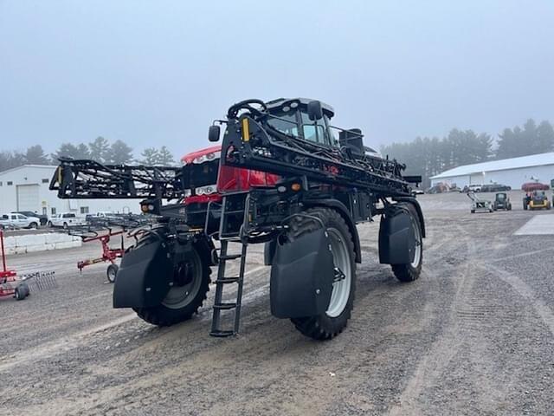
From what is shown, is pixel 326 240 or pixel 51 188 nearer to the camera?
pixel 326 240

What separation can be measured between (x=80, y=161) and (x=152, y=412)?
11.5 feet

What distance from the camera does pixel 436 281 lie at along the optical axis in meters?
9.09

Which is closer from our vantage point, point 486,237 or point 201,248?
point 201,248

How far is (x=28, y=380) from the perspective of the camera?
4.91 meters

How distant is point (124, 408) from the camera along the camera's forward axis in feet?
13.4

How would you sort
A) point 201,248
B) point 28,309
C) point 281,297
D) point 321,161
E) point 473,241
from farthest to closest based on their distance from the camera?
point 473,241 > point 28,309 > point 201,248 > point 321,161 > point 281,297

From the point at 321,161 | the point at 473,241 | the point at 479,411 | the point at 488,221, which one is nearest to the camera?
the point at 479,411

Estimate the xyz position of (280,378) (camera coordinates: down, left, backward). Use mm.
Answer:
(1588, -36, -4543)

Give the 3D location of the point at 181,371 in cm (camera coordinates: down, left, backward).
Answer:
(164, 96, -489)

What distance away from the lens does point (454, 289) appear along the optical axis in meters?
8.17

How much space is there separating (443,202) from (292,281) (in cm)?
4880

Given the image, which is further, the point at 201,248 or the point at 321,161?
the point at 201,248

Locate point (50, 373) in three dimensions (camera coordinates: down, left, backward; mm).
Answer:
(1726, 2370, -5094)

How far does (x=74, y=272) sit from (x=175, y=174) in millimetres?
7963

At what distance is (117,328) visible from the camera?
6.82 meters

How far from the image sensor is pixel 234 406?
399 cm

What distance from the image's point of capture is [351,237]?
6227 millimetres

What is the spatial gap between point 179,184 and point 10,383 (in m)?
3.64

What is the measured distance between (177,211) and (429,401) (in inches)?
165

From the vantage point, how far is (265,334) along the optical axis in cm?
603

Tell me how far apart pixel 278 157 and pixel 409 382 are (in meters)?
2.66

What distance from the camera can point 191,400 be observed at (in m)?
4.14
